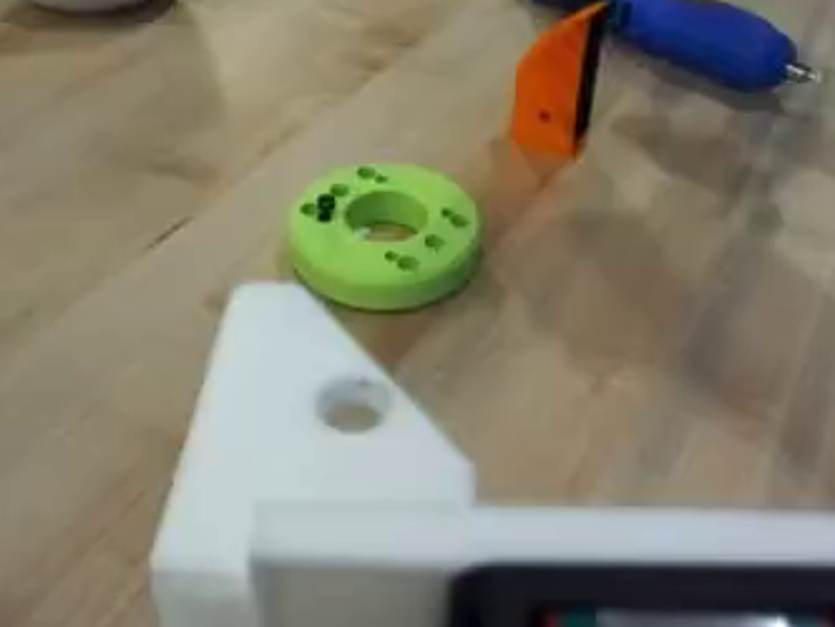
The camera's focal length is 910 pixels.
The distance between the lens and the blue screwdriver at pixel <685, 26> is 22.4 inches.
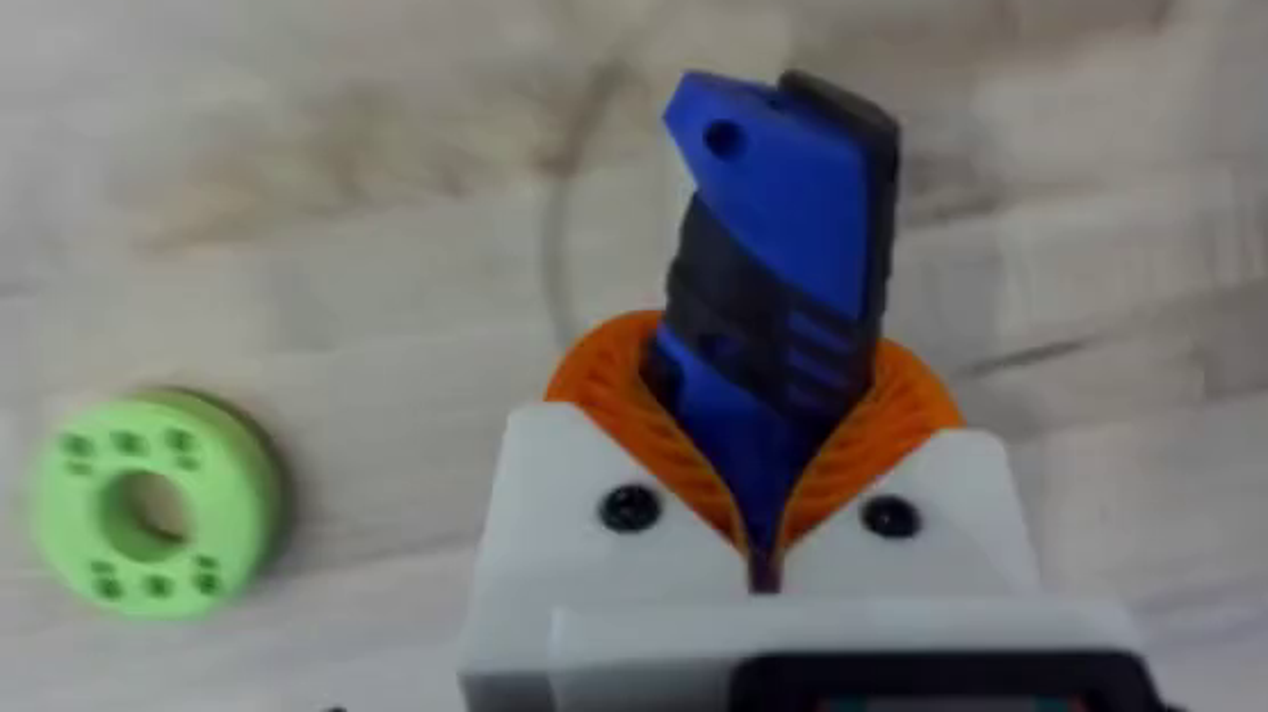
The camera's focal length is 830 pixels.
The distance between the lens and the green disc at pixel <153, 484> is 13.1 inches.
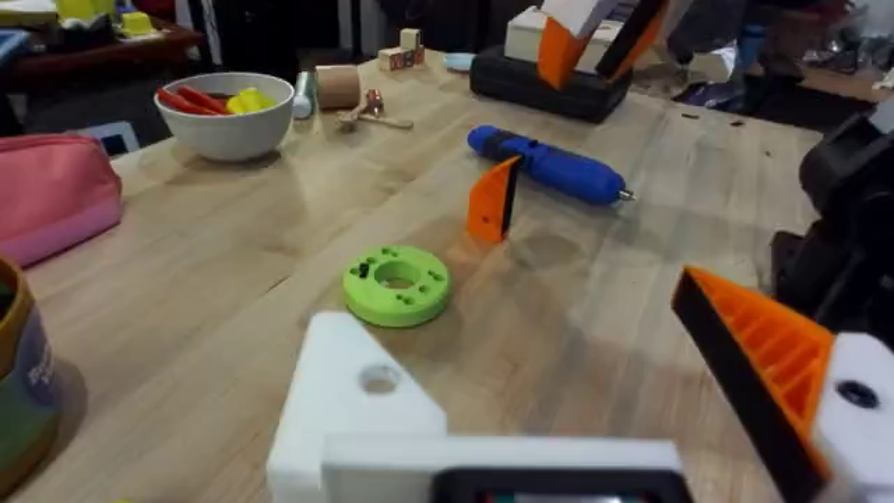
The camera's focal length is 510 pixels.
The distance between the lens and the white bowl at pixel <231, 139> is 22.0 inches.
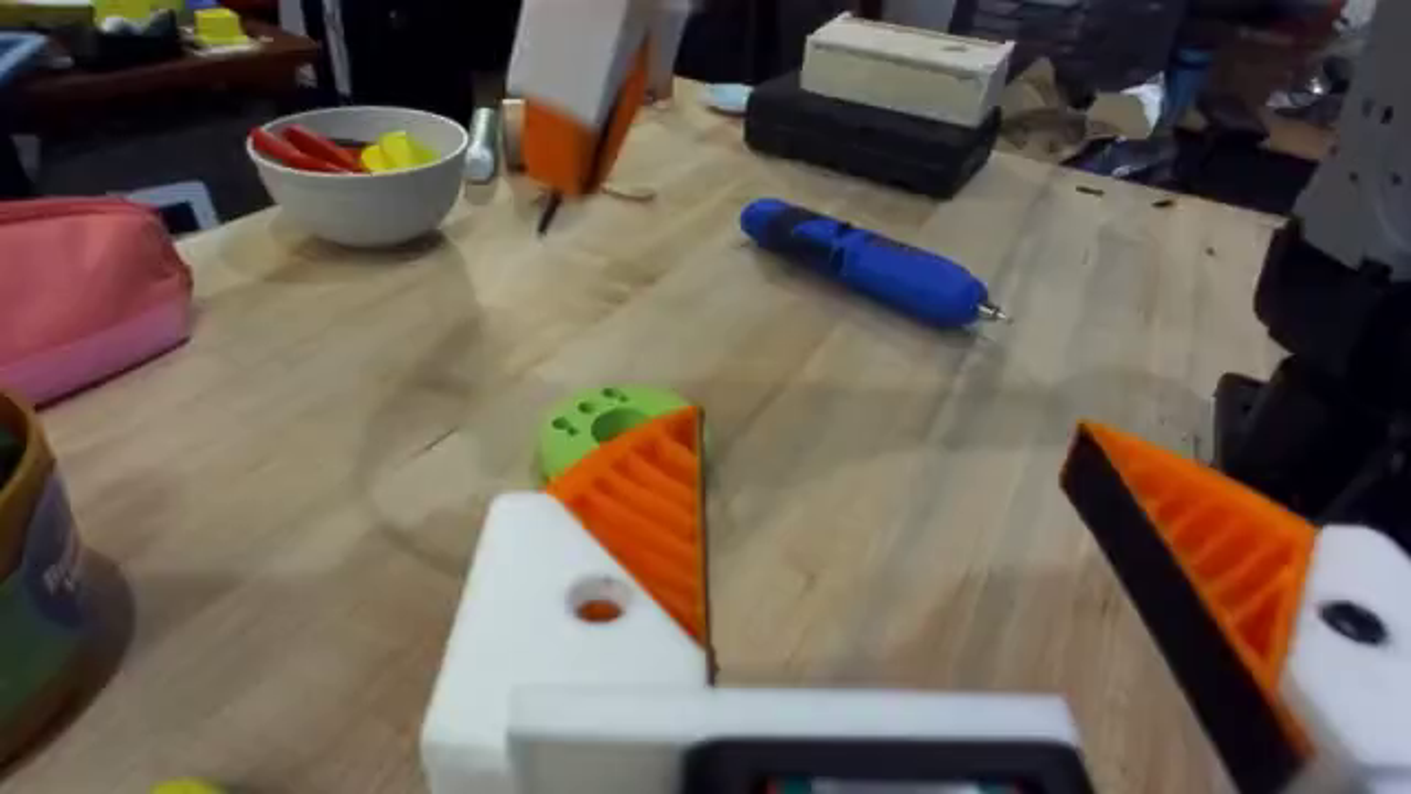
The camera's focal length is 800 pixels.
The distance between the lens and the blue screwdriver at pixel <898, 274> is 22.3 inches.
